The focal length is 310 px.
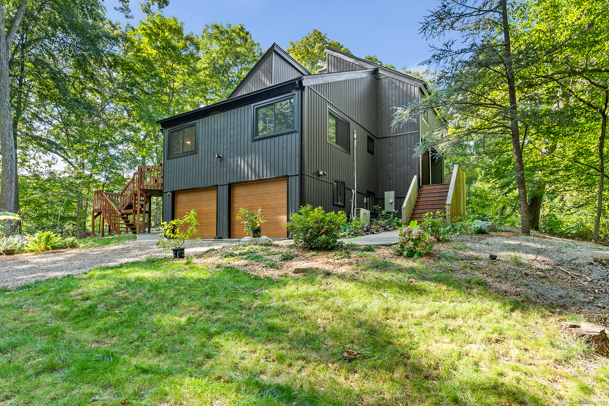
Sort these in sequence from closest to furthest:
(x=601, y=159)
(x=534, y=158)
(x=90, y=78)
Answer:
(x=601, y=159) < (x=534, y=158) < (x=90, y=78)

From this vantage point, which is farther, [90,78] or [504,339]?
[90,78]

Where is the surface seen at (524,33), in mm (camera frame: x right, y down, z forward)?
(7103, -5465, 9891)

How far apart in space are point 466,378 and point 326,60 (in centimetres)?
1515

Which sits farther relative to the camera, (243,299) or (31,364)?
(243,299)

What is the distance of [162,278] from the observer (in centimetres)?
432

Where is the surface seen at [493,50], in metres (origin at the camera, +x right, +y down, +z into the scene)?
(4.06, -3.27, 6.60)

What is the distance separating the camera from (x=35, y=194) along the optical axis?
16.8 m

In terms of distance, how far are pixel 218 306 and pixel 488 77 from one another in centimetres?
789

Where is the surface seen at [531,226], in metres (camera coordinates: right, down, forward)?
(9.13, 0.94, 12.34)

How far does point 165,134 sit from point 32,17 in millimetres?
7911

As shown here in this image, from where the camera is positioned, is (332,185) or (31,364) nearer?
(31,364)

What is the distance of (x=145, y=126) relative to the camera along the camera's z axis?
20.0m

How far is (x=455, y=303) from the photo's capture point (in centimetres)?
325

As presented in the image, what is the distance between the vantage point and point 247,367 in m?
2.27

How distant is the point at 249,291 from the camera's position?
3781 mm

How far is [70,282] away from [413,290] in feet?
15.5

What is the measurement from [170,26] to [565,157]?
22700 millimetres

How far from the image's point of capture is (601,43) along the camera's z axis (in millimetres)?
7547

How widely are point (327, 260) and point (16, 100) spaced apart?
17.4 metres

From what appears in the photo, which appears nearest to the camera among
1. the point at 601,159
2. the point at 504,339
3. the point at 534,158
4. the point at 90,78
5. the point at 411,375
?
the point at 411,375

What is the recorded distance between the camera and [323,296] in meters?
3.49

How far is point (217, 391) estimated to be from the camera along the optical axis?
6.55 feet
